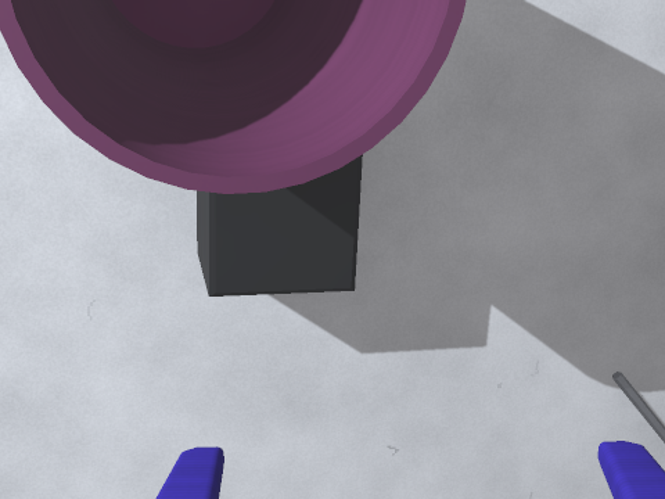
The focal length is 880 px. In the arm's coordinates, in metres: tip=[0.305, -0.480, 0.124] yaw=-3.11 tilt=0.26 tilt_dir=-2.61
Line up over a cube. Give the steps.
Cube: at (281, 237)
Spot straight below the gripper: (286, 238)
Gap right in the picture ≈ -0.001 m
Gap up in the picture ≈ 0.000 m
Picture right, in the arm's axes = (cos(yaw), sin(yaw)) = (cos(-3.11), sin(-3.11)) = (-1.000, -0.032)
Picture up, in the arm's axes = (-sin(yaw), cos(yaw)) = (0.032, -1.000)
Move = gap right × picture right + gap up × picture up = -0.001 × (-1.000, -0.032) + 0.000 × (0.032, -1.000) = (0.001, 0.000) m
Target = tip + move = (0.305, -0.480) + (0.001, 0.000) = (0.306, -0.480) m
Distance to move = √(0.001² + 0.000²) = 0.001 m
Lined up already (within 0.02 m)? 0.001 < 0.02, so yes
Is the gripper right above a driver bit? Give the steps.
Driver bit: at (654, 423)
Spot straight below the gripper: (286, 238)
Gap right in the picture ≈ 0.134 m
Gap up in the picture ≈ -0.093 m
Picture right, in the arm's axes = (cos(yaw), sin(yaw)) = (cos(-3.11), sin(-3.11)) = (-1.000, -0.032)
Picture up, in the arm's axes = (-sin(yaw), cos(yaw)) = (0.032, -1.000)
Move = gap right × picture right + gap up × picture up = 0.134 × (-1.000, -0.032) + (-0.093) × (0.032, -1.000) = (-0.137, 0.089) m
Target = tip + move = (0.305, -0.480) + (-0.137, 0.089) = (0.168, -0.391) m
Distance to move = √((-0.137)² + 0.089²) = 0.163 m
Lined up (within 0.02 m)? 0.163 ≥ 0.02, so no
